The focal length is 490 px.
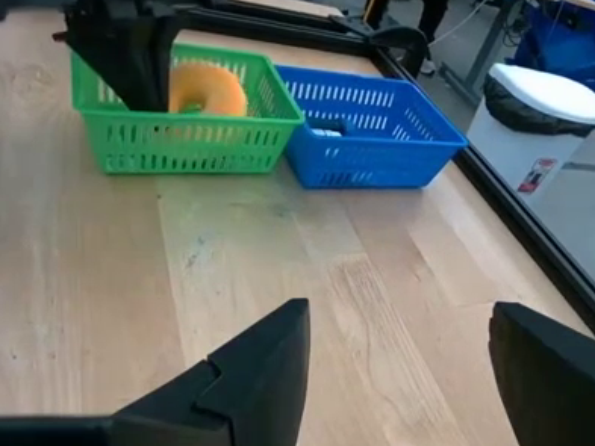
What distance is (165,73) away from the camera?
0.34m

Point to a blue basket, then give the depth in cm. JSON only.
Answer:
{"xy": [371, 126], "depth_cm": 49.2}

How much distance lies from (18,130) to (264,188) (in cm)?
17.7

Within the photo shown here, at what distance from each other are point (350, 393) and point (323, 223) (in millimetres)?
144

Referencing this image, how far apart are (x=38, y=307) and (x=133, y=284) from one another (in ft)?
0.16

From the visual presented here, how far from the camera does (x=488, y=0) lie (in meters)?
3.77

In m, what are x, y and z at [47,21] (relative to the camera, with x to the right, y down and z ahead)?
(-0.240, -0.195, 0.506)

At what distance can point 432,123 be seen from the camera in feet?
1.50

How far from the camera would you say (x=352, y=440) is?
0.25m

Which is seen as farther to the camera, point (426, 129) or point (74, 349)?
point (426, 129)

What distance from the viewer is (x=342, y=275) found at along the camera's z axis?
0.34 metres

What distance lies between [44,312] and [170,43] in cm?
18.5

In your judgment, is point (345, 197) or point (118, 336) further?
point (345, 197)

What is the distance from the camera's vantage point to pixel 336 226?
37.6 centimetres

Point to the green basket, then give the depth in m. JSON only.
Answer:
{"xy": [182, 127], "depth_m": 0.346}

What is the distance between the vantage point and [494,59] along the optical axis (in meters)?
3.04

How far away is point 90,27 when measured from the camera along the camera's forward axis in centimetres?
30.1

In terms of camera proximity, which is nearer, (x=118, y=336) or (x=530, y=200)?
(x=118, y=336)

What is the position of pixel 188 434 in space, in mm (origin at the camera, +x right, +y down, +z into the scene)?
(-11, 21, 49)
